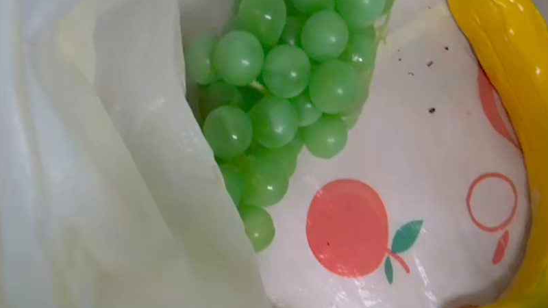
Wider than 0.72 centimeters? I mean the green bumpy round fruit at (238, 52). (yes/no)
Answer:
Yes.
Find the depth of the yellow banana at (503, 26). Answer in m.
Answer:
0.215 meters.
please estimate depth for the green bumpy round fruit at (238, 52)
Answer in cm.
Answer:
16.2 centimeters.
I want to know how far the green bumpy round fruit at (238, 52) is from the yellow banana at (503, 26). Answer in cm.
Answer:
13.8 centimeters.
